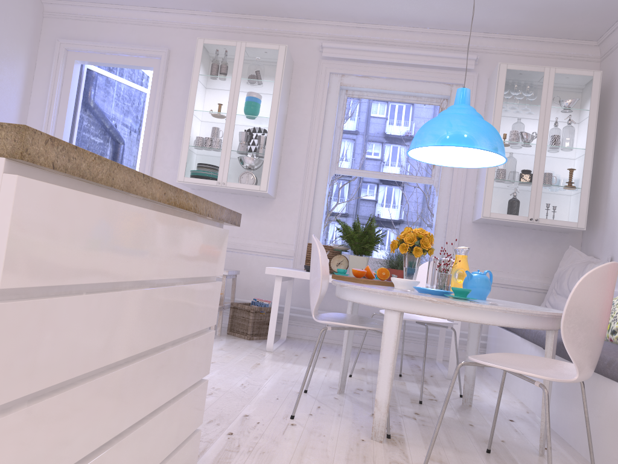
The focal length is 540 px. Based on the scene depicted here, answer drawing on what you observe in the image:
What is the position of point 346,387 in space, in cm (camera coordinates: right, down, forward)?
(22, 91, 314)

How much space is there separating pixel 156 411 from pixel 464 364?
1082mm

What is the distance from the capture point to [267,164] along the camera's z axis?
4.62 meters

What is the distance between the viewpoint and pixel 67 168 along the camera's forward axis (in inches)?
31.1

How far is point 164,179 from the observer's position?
5.13 m

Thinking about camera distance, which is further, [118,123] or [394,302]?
[118,123]

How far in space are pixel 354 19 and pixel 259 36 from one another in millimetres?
928

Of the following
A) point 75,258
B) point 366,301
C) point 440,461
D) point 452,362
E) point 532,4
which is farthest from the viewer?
point 532,4

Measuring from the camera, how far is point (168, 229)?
1206 mm

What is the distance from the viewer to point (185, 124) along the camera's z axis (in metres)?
4.73

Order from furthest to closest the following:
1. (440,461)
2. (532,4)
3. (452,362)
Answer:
(532,4), (452,362), (440,461)

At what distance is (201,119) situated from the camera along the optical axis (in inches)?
185

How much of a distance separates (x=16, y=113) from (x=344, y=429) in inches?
180

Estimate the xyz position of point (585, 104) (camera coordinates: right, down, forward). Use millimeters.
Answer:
(2252, -1039, 4355)

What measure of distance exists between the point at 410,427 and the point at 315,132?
312cm

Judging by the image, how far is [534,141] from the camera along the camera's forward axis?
4.38 m

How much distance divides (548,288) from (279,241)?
7.89 ft

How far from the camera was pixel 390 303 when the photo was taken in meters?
2.27

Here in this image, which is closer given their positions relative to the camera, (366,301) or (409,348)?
(366,301)

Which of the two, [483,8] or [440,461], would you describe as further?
[483,8]

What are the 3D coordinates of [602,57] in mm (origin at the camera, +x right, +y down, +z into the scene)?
(2576, -1528, 4696)

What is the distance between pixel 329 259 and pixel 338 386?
1741mm

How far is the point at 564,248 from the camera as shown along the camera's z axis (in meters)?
4.68
